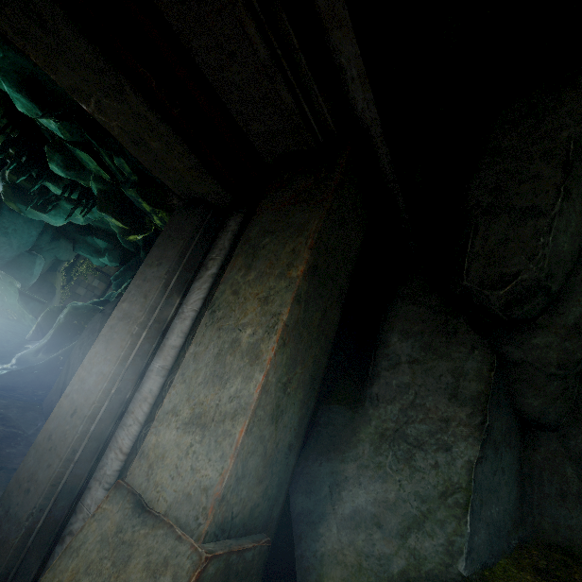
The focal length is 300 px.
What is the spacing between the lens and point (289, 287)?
5.41ft

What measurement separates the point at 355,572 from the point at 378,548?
0.19 metres

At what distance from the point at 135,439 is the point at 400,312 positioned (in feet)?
7.90

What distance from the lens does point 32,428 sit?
5286 millimetres

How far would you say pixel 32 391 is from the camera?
26.4 ft

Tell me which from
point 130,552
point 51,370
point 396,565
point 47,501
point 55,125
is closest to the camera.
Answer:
point 130,552

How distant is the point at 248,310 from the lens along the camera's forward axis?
5.65 ft

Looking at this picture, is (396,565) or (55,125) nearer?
(396,565)

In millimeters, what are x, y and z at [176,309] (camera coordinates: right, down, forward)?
(-961, 156, 2536)

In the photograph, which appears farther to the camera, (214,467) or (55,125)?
(55,125)

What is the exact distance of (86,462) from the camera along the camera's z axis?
212 centimetres

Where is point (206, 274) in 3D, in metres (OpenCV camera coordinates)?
(-0.70, -0.13, 2.50)

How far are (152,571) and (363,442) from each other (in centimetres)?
158

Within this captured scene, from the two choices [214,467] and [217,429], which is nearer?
[214,467]

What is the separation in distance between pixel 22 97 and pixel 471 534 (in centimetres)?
1384

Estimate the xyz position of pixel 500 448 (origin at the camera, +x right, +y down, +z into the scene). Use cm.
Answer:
(157, 118, 226)

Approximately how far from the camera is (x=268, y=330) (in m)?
1.57

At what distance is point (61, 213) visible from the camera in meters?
18.9

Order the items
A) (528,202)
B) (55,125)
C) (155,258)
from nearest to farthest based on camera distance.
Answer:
(528,202) < (155,258) < (55,125)

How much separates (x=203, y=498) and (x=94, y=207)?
21.6 meters

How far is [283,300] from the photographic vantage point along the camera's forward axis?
5.33 feet

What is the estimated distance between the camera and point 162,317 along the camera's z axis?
2.51m

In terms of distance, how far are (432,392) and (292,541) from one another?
4.79 feet
